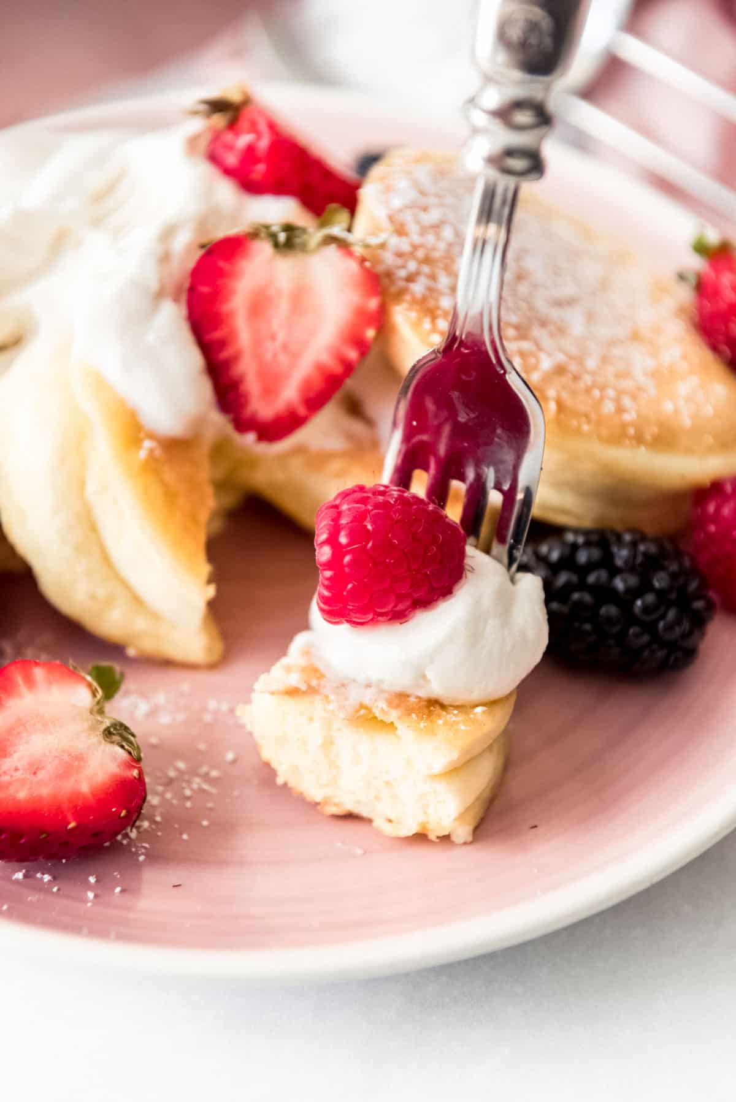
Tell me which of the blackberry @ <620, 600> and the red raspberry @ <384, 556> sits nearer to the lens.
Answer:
The nearer to the camera, of the blackberry @ <620, 600> and the red raspberry @ <384, 556>, is the red raspberry.
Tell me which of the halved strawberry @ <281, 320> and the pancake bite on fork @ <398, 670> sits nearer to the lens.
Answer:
The nearer to the camera, of the halved strawberry @ <281, 320> and the pancake bite on fork @ <398, 670>, is the pancake bite on fork.
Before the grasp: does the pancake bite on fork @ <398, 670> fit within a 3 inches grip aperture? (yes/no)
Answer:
Yes
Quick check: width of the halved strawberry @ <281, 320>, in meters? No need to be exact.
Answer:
The halved strawberry @ <281, 320> measures 0.03 meters across.
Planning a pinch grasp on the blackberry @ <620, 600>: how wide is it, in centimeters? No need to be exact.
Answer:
The real width of the blackberry @ <620, 600> is roughly 2 centimeters.
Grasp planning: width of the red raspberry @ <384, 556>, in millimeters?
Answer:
The true width of the red raspberry @ <384, 556> is 20 millimeters.
